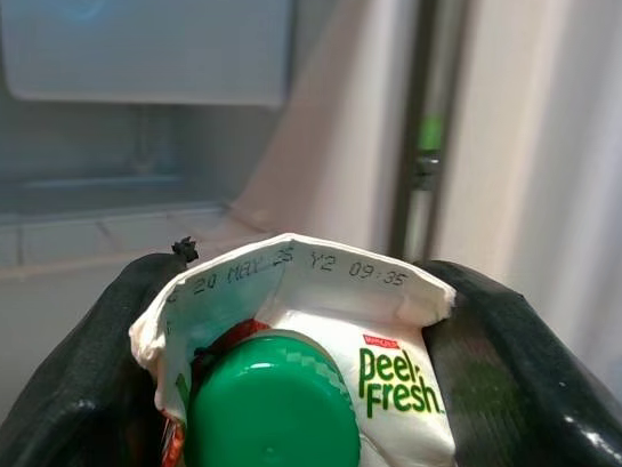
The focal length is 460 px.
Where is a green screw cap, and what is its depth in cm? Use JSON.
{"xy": [292, 400], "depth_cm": 6.5}
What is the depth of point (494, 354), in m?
0.067
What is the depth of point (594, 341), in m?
0.178
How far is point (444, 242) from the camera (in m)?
0.254
